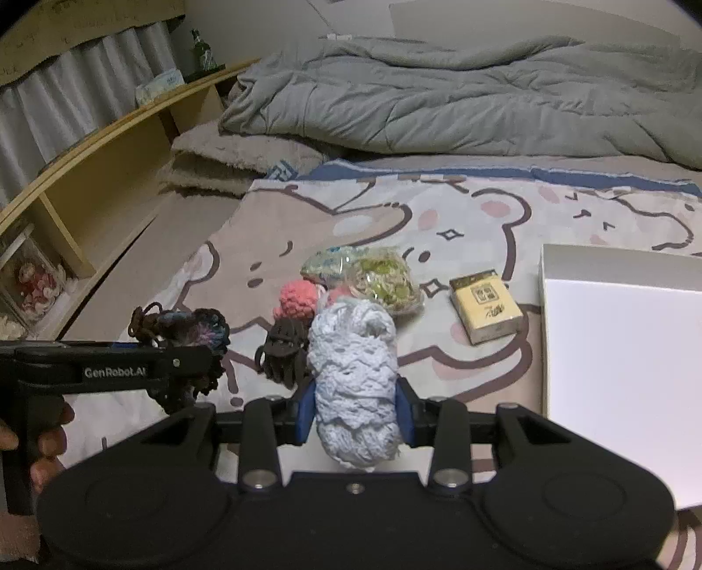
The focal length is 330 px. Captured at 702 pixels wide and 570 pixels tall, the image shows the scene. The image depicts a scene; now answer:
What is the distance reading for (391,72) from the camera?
72.1cm

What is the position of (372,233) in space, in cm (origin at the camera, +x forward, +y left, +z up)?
(46.8, -2.0, 10.1)

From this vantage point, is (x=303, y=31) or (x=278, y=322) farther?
(x=303, y=31)

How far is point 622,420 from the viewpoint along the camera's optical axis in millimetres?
196

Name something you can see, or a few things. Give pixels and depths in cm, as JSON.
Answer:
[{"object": "yellow box", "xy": [486, 311], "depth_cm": 29.3}, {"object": "open white box", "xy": [614, 350], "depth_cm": 24.3}, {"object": "cartoon-print sheet", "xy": [474, 210], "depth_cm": 45.0}, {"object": "grey quilt", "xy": [460, 101], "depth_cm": 61.7}, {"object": "wooden shelf", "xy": [109, 176], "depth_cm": 76.3}]

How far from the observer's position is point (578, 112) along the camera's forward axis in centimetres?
51.6

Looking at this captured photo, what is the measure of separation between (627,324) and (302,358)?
339 mm

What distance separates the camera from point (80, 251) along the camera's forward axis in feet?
1.786

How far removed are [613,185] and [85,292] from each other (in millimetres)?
1122

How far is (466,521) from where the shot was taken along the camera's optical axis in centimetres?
4.4

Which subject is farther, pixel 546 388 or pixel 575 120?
pixel 575 120

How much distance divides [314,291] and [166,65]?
53.73 inches

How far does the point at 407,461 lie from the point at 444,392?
7.1 cm

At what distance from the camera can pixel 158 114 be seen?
0.903 m

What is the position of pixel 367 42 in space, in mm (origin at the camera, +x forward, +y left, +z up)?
(773, -28, 812)

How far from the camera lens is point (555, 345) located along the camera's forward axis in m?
0.270

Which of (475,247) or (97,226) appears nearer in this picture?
(475,247)

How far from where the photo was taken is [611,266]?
0.934ft
